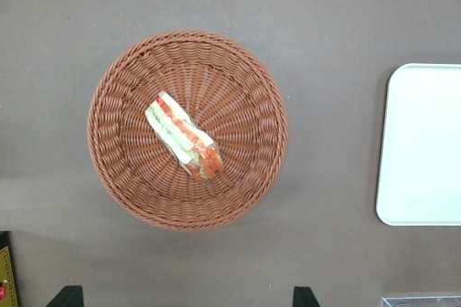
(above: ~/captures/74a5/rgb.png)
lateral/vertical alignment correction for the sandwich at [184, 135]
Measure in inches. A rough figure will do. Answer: I'd say 1 inch left and 2 inches up.
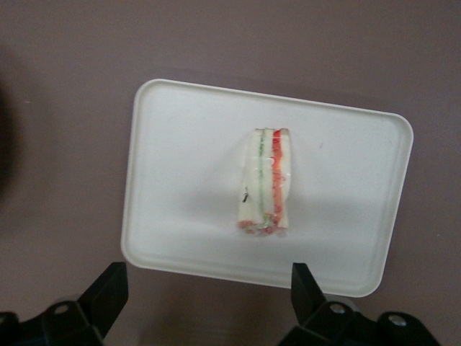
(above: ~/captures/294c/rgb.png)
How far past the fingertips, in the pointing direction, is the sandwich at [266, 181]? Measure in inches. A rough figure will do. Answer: I'd say 9 inches.
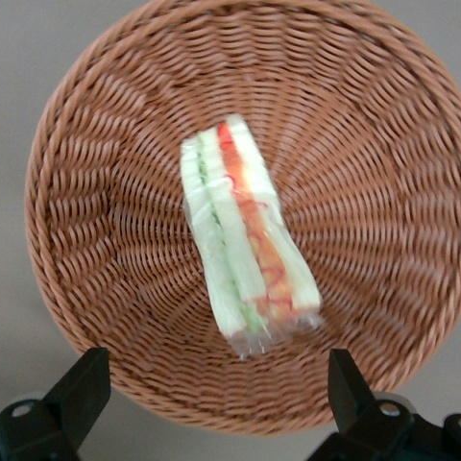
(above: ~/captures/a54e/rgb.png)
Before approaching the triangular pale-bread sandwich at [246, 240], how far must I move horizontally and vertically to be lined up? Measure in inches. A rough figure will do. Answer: It needs 0 inches right and 2 inches up.
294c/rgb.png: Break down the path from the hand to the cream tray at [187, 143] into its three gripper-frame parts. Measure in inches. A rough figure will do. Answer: Head 2 inches left, 2 inches up and 9 inches forward.
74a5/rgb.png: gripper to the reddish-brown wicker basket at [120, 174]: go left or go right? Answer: Left, as far as I can tell.
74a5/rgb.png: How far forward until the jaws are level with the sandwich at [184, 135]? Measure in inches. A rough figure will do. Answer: 12 inches along the approach axis.
